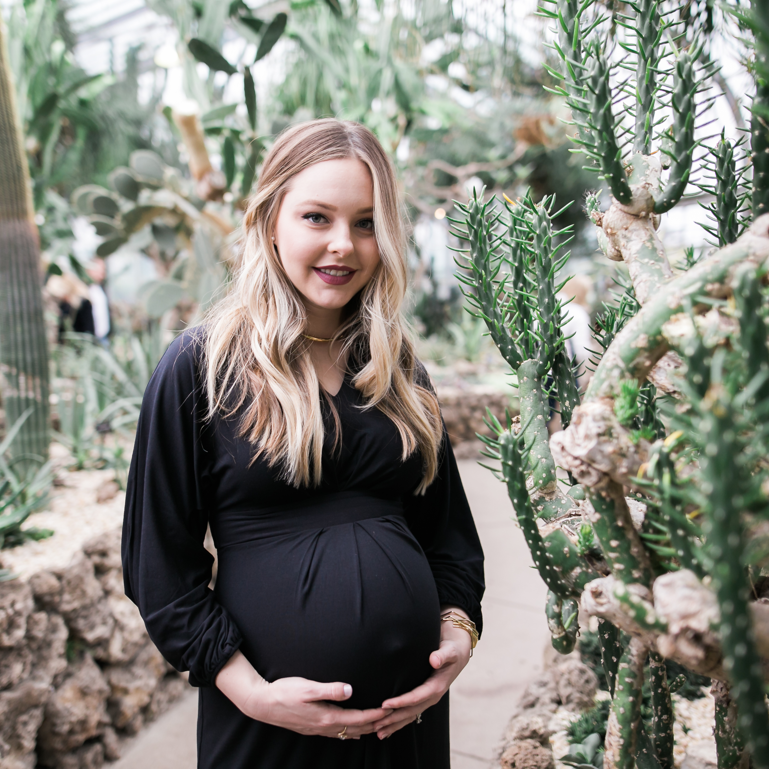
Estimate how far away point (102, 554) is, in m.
2.865
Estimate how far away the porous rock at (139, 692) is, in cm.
279.1
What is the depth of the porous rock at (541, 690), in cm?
206.1
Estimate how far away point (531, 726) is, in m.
1.794
